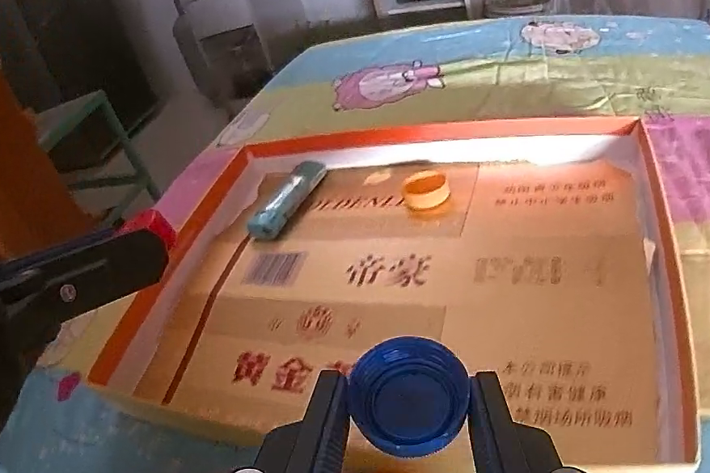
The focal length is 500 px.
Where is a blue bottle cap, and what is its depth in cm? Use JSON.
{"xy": [409, 404], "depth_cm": 12.0}
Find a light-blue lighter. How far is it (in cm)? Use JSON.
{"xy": [285, 198], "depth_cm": 34.2}
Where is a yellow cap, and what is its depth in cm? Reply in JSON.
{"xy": [428, 192], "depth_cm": 31.0}
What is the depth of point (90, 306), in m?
0.125
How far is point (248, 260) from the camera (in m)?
0.313
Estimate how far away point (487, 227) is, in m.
0.288
